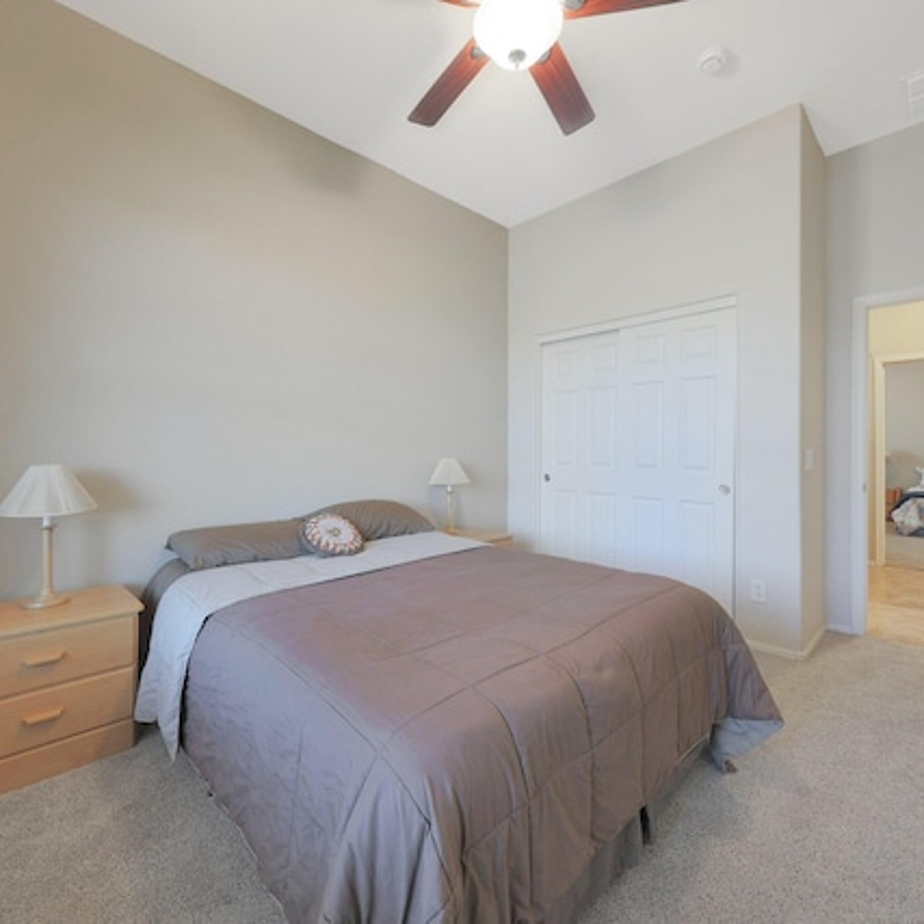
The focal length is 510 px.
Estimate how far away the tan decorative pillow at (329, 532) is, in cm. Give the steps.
Opposite edges: (301, 537), (363, 537)
Actual size ~ 30.0 cm
Size in pixels = 363 - 301 = 62 px
Distance = focal length * actual size / size in pixels = 510 * 30.0 / 62 = 246.8 cm
